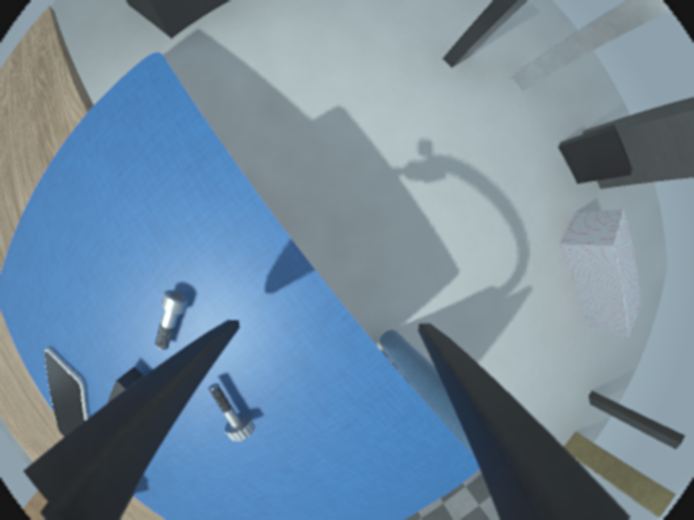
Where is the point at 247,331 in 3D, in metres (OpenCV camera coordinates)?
(-0.070, 0.050, 0.164)

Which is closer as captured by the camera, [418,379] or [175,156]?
[175,156]

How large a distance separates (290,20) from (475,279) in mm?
1494

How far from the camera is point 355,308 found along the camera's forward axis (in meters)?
0.934

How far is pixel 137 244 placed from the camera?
5.74 inches

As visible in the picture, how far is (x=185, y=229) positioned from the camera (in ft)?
0.501

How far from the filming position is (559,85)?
3.628 ft

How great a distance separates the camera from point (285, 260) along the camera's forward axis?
166mm

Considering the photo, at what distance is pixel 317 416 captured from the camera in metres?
0.176

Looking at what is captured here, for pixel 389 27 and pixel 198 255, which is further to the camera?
pixel 389 27

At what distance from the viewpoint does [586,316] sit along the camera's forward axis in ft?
3.974

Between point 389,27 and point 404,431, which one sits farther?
point 389,27

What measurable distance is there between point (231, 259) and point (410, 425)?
0.670ft

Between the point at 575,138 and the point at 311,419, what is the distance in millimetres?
1811

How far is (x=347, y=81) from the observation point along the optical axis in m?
0.876

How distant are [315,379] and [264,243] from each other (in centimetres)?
10.6

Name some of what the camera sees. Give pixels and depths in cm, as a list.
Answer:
- bolt (236,424): 15.0 cm

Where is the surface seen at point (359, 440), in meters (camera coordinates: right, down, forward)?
(0.011, 0.159, 0.184)
